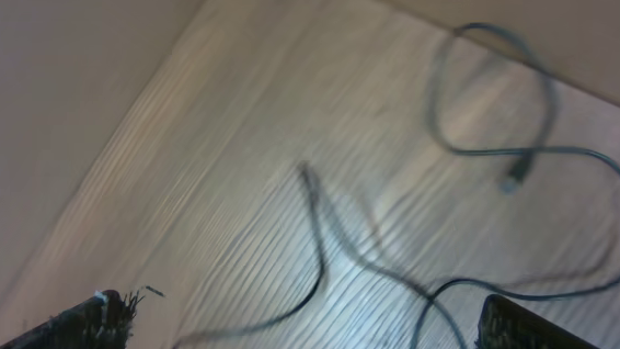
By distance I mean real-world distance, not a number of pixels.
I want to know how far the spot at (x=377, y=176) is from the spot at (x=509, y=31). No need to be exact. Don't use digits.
one hundred ninety-eight millimetres
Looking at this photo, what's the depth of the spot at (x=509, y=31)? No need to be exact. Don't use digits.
three hundred sixty millimetres
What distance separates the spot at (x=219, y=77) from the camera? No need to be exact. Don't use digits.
four hundred eighty-five millimetres
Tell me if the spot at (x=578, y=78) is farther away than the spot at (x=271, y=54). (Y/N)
N
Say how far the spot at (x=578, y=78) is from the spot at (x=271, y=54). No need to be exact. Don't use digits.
three hundred forty-four millimetres
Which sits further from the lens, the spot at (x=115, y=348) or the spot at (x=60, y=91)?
the spot at (x=60, y=91)
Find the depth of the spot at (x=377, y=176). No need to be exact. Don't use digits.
three hundred ninety-nine millimetres
